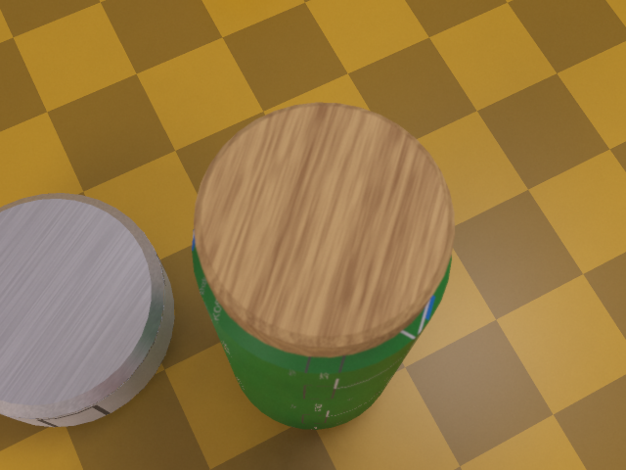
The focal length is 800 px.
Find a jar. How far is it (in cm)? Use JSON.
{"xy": [321, 257], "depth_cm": 17.9}
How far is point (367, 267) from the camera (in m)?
0.18
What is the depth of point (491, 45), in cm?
37.1
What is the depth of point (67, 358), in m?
0.28
